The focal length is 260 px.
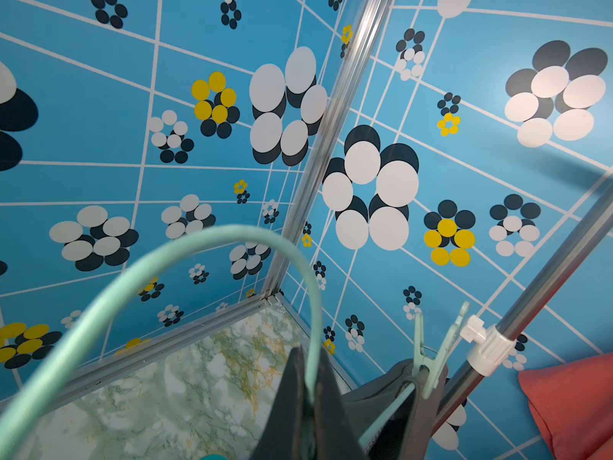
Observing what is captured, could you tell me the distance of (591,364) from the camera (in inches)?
14.77

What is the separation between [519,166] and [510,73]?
0.466 feet

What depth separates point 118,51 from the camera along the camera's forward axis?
29.4 cm

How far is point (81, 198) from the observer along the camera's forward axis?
35.2 centimetres

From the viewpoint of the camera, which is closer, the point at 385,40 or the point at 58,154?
the point at 58,154

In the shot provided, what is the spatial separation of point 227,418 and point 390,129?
24.54 inches

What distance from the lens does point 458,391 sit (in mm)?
326

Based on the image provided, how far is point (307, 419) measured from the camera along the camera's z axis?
0.241ft

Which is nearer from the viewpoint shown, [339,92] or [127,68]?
[127,68]

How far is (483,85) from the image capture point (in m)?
0.432

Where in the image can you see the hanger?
[146, 271]

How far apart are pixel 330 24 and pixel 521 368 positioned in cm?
67.2

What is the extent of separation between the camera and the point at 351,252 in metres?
0.642

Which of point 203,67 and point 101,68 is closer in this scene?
point 101,68

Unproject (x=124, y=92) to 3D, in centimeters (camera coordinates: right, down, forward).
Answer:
(-23.5, -16.7, 31.9)

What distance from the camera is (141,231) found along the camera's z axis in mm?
441

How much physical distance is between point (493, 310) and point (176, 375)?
61.0 cm

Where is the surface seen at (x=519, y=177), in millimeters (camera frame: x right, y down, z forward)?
(348, -81, 422)
